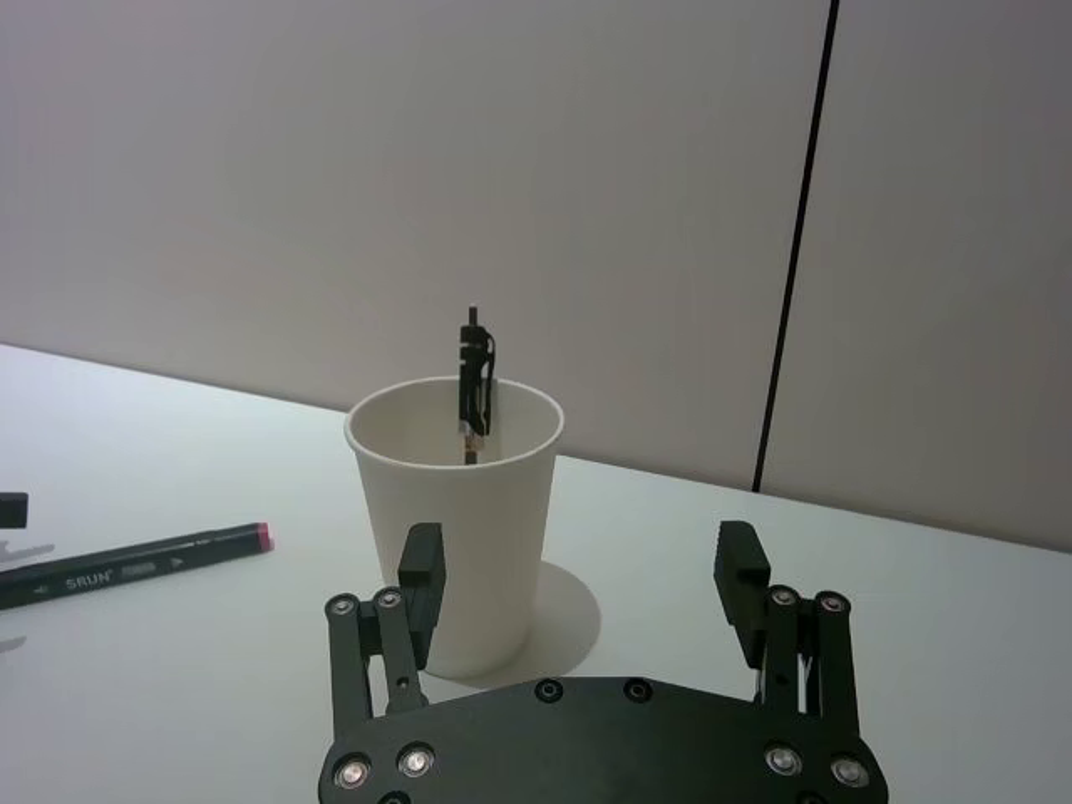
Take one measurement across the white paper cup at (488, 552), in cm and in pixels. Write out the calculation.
Physical size ≈ 12.8 cm
Opposite edges: (442, 378), (515, 653)
Apparent size = √((515 - 442)² + (653 - 378)²) = 285 px
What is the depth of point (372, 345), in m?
0.509
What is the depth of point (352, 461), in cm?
46.5
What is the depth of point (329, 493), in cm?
42.7
